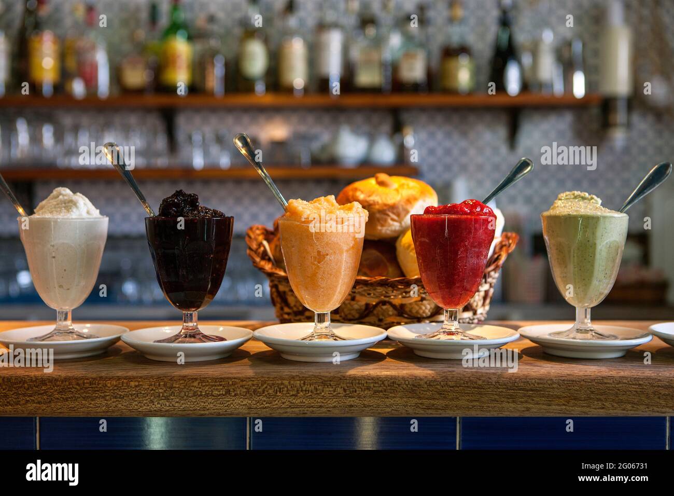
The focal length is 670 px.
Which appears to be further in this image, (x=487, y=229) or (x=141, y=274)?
(x=141, y=274)

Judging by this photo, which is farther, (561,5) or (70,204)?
(561,5)

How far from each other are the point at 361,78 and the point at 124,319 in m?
1.57

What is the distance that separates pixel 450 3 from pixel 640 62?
103cm

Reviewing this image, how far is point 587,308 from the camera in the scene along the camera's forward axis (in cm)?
97

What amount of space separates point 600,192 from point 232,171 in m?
1.93

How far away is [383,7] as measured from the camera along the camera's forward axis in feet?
11.2

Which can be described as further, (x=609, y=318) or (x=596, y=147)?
(x=596, y=147)

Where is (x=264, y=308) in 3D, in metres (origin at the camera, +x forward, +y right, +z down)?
(2.94, -0.32, 0.27)

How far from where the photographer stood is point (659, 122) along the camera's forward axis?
3.55 metres

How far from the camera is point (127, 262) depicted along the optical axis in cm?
341

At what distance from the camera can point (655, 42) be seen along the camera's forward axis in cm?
350

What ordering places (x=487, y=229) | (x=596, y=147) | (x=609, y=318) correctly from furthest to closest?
(x=596, y=147) → (x=609, y=318) → (x=487, y=229)

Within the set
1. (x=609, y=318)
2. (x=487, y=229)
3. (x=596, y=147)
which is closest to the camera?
(x=487, y=229)

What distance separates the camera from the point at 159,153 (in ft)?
10.7

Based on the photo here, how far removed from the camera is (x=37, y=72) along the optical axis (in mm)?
3248

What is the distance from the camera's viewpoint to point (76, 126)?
3.34 metres

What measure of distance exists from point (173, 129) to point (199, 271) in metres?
2.66

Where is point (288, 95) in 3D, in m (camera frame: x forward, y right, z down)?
(3.22, -0.23, -0.73)

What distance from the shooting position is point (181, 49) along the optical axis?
3.16 meters

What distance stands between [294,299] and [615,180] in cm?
286

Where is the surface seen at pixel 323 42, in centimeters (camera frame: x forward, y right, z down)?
(323, -7, -99)

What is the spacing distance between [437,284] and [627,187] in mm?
3009
